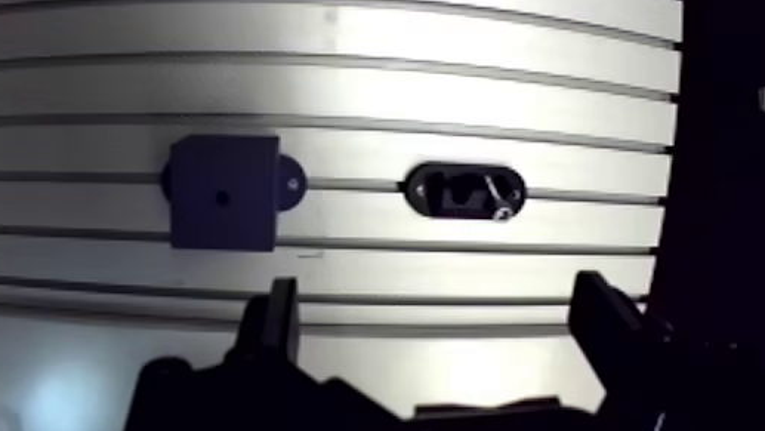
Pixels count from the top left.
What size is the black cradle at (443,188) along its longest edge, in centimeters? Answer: 10.8 cm
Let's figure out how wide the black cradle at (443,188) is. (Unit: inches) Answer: 1.8 in
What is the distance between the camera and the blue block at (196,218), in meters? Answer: 0.393 m
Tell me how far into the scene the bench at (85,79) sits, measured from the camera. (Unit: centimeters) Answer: 42.9 cm
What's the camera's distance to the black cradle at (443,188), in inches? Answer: 17.6 in
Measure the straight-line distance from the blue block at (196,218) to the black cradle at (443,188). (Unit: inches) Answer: 7.6 in
